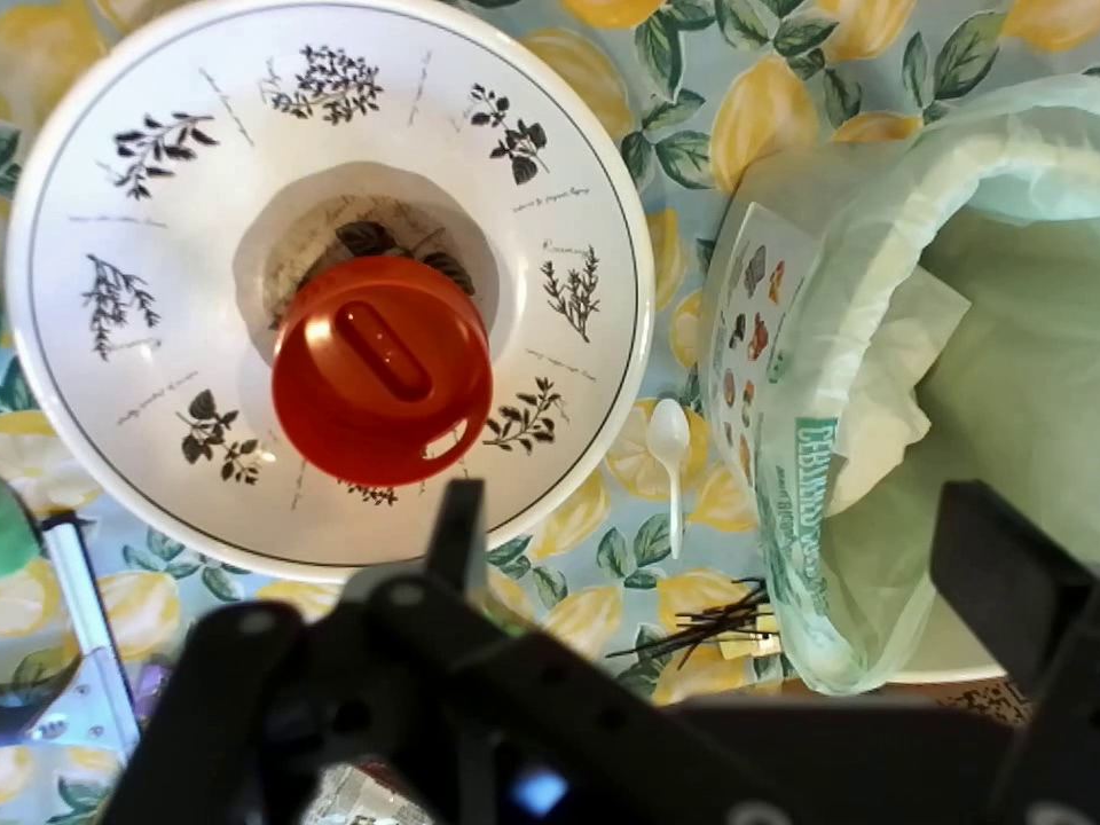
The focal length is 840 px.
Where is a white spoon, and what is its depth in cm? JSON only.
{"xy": [669, 447], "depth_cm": 59.0}
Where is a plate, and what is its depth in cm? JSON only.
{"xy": [557, 139], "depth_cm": 44.4}
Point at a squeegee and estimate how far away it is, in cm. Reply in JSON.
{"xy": [87, 642], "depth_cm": 56.5}
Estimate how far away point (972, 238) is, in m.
0.48
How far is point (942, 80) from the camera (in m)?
0.52
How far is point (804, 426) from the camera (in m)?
0.36
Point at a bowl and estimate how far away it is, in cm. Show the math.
Location: (380, 378)
Edges: (382, 254), (382, 487)
Apparent size = 487 - 254 = 233 px
Real size ≈ 12.9 cm
Distance = focal length × real size / apparent size = 840 × 12.9 / 233 = 46.5 cm
